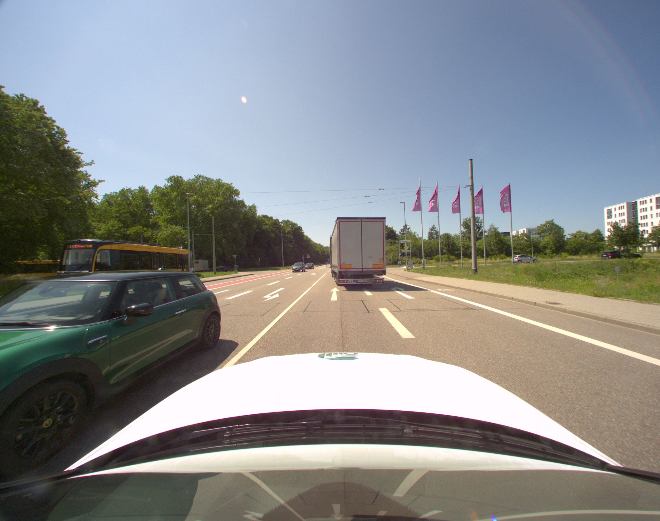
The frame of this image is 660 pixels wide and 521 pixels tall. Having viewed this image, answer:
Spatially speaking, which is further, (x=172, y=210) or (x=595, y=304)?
(x=172, y=210)

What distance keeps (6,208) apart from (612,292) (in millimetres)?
37929

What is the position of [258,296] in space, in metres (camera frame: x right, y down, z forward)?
(-3.46, 1.66, 11.17)

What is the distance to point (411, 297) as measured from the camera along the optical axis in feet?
32.5

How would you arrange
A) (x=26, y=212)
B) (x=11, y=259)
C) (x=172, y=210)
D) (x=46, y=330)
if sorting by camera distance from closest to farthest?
(x=46, y=330), (x=26, y=212), (x=11, y=259), (x=172, y=210)

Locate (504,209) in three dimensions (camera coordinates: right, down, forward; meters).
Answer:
(25.18, -7.30, 36.63)

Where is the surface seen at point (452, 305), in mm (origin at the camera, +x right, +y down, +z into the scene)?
(3802, 1478, 7956)

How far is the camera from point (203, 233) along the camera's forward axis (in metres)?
53.2

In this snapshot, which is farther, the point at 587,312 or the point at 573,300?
the point at 573,300

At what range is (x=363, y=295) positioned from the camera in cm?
1064

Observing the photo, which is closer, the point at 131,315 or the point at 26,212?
the point at 131,315

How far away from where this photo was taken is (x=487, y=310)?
700 centimetres

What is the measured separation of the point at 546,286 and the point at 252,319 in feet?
39.6

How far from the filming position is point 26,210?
67.5ft

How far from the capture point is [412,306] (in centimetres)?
798

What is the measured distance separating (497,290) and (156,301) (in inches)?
463

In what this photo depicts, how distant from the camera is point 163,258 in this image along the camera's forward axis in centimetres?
2316

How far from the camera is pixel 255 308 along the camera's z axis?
26.5ft

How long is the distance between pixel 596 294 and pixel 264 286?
49.2 ft

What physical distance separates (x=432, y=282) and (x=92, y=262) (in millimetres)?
22359

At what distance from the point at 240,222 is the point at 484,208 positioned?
163 feet

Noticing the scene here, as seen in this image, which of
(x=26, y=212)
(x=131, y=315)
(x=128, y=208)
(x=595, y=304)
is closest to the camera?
(x=131, y=315)

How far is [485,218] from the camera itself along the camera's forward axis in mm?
36556
